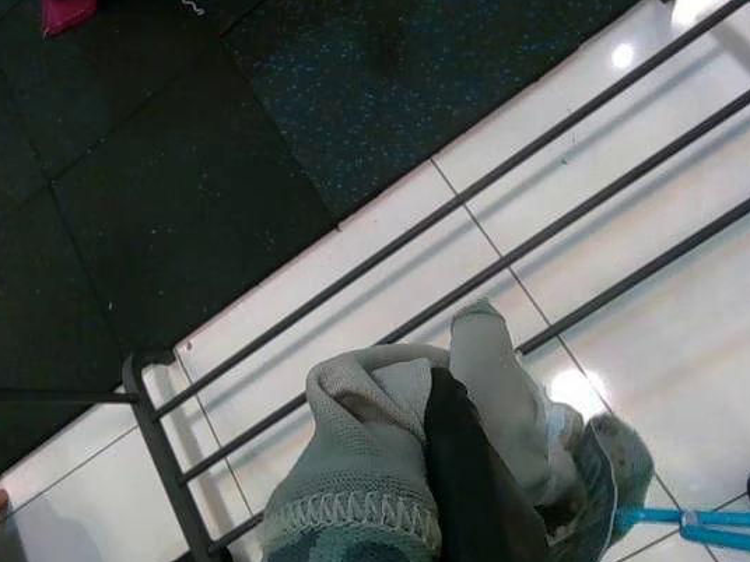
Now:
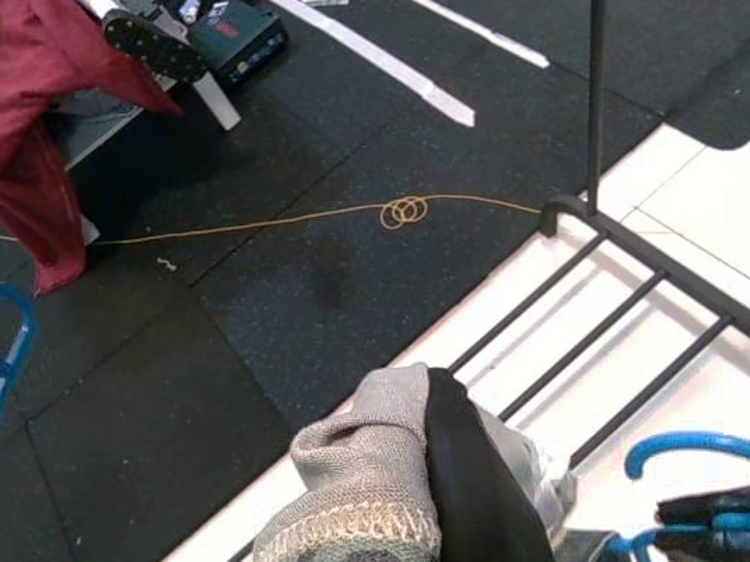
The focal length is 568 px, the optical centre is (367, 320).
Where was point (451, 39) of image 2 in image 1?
out of view
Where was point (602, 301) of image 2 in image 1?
[713, 93]
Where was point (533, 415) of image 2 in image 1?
[602, 221]
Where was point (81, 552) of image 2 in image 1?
[113, 317]
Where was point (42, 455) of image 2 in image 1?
[68, 216]
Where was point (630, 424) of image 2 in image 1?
[711, 241]
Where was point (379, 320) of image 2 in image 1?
[439, 95]
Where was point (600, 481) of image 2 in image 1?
[663, 299]
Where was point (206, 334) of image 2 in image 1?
[238, 97]
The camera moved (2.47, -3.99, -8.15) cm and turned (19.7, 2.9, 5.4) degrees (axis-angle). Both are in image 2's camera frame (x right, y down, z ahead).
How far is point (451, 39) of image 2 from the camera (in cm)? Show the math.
In image 1: out of view, so can't triangulate
Depth ≈ 126.6 cm
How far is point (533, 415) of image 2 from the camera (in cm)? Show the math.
In image 1: (602, 221)
Lens distortion: small
With the camera's turn undone = (602, 221) rotated by (-19.7, -2.9, -5.4) degrees = (567, 398)
Parallax in x = 567 - 533 = 34 px
Pixels from centre = 567 - 367 = 200 px
Depth = (focal length * move right - pixels from centre * move ahead) / parallax = (568 * 2.47 - 200 * (-8.15)) / 34 = (1402.96 - (-1630)) / 34 = 3032.96 / 34 = 89.2 cm
